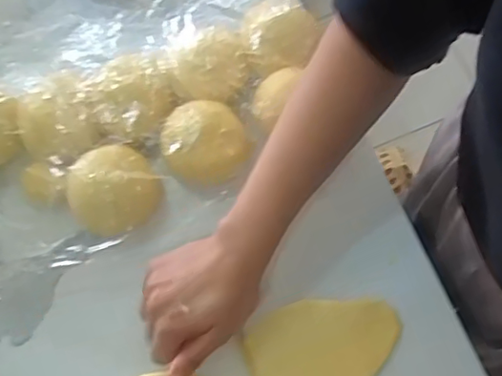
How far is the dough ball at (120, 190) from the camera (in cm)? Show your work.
Edges: (65, 190), (163, 190)
Actual size ≈ 8.1 cm
Size in pixels = 163 - 65 = 98 px
Focal length ≈ 570 px
Depth = focal length × actual size / size in pixels = 570 × 8.1 / 98 = 47.1 cm
